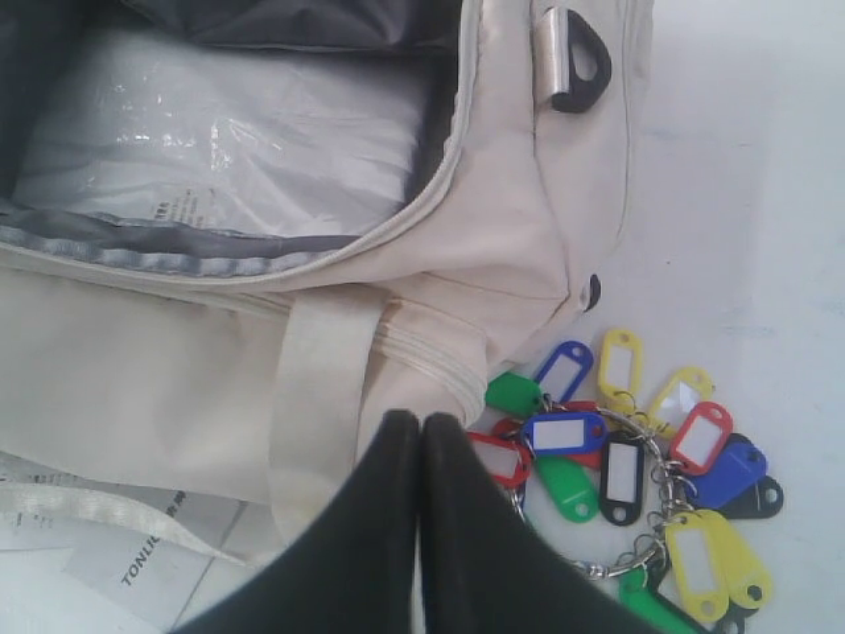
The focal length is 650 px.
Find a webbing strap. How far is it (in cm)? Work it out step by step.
Position in the image: (324, 383)
Edges: (271, 405), (358, 422)
Size in pixels = √((358 − 271)² + (422 − 405)²) = 89 px
Physical size ≈ 3.7 cm
Distance = focal length × physical size / size in pixels = 650 × 3.7 / 89 = 27.0 cm
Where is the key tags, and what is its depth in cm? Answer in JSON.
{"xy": [621, 476], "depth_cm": 34.4}
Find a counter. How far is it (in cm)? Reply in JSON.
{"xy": [753, 198], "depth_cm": 43.1}
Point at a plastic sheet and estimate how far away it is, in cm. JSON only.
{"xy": [225, 145], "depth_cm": 37.7}
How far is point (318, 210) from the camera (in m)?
0.356
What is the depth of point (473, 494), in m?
0.088
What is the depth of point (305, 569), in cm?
6.9
